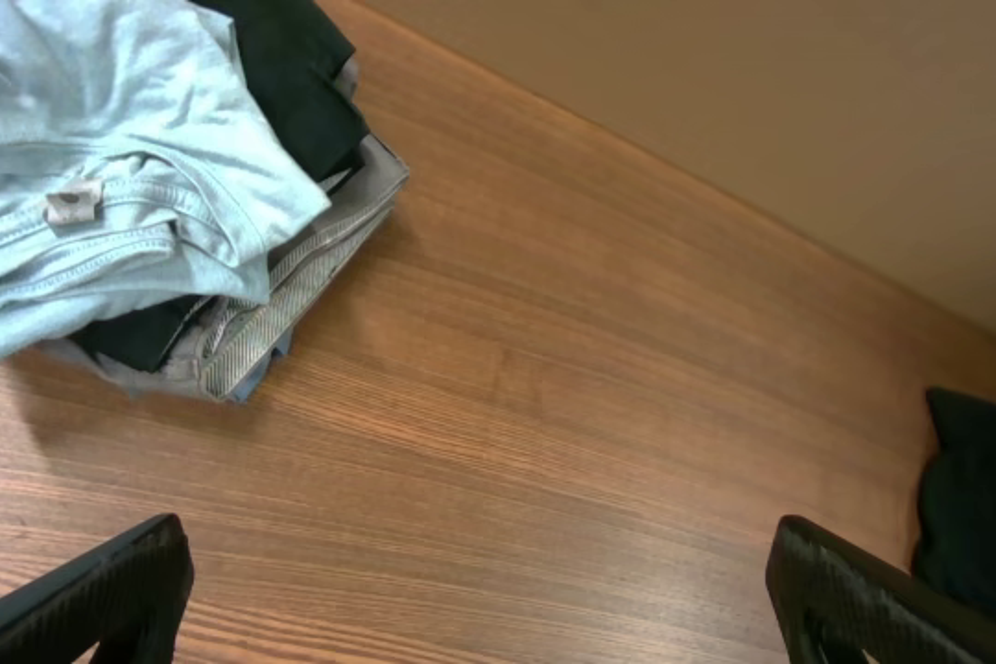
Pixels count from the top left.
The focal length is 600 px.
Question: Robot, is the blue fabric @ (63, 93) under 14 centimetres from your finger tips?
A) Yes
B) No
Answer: B) No

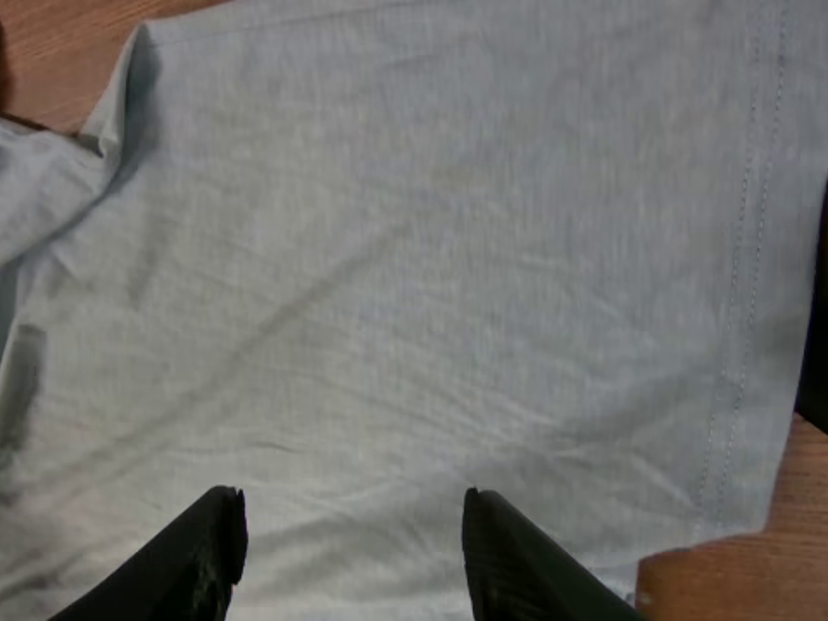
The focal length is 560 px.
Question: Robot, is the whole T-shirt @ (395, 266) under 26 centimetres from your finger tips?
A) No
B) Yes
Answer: B) Yes

